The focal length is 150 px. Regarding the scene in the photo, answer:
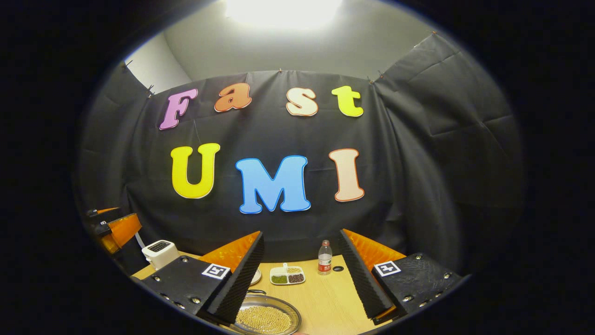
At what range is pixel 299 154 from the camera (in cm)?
74.9

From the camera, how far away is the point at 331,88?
85.1 centimetres

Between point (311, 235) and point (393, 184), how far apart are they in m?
0.572

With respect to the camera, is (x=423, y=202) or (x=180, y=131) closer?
(x=423, y=202)

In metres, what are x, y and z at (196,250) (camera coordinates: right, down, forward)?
(-0.593, 0.524, 0.595)

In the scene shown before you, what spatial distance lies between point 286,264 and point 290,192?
44.5 cm

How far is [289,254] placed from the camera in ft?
2.233

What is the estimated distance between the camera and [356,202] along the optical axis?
0.757 m

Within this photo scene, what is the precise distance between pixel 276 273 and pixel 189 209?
575 mm

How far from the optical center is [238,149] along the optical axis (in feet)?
2.313

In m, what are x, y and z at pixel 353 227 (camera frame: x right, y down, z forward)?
(0.310, 0.357, 0.735)

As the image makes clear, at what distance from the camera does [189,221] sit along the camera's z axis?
0.605 metres

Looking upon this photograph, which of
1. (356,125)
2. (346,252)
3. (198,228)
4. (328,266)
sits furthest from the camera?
(356,125)

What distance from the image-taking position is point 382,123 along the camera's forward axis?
810 mm

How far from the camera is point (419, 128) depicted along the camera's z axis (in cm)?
60.8

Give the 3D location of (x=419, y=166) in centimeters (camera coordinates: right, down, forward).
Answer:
(65.4, -2.6, 61.3)

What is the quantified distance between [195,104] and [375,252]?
108.2cm

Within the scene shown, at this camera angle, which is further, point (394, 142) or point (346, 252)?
point (394, 142)

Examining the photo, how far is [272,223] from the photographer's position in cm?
68.9

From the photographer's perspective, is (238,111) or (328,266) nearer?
(328,266)

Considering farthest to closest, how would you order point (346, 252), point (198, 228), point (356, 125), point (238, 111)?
1. point (356, 125)
2. point (238, 111)
3. point (198, 228)
4. point (346, 252)

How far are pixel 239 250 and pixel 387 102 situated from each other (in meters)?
1.164

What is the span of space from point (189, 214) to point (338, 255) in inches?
34.18
